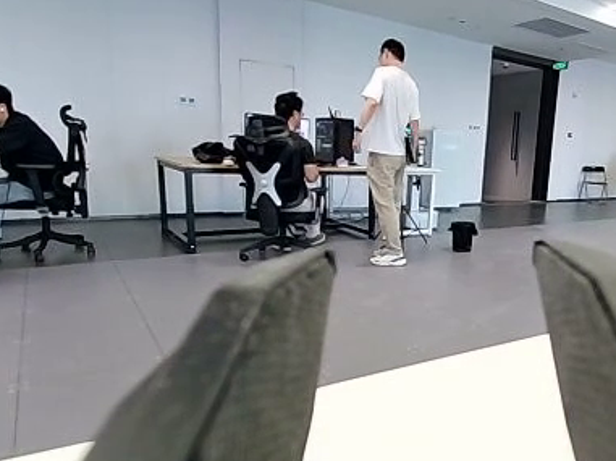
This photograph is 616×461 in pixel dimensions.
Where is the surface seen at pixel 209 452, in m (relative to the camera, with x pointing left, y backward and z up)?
(0.011, -0.060, -0.026)

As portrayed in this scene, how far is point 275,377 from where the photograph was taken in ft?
0.240

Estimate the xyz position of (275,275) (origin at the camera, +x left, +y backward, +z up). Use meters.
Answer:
(0.005, -0.076, -0.007)

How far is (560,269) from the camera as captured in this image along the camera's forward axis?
0.074 meters

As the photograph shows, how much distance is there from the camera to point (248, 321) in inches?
2.70

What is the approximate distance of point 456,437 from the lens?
0.395 meters

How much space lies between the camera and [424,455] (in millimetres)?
377

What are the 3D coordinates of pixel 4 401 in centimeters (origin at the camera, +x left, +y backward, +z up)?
(102.1, -193.0, -59.3)

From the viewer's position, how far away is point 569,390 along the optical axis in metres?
0.072

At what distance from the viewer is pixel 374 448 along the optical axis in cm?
39.0

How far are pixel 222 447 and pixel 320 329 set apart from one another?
0.105ft

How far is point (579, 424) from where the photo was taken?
6.9cm

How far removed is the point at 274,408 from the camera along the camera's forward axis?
73 millimetres
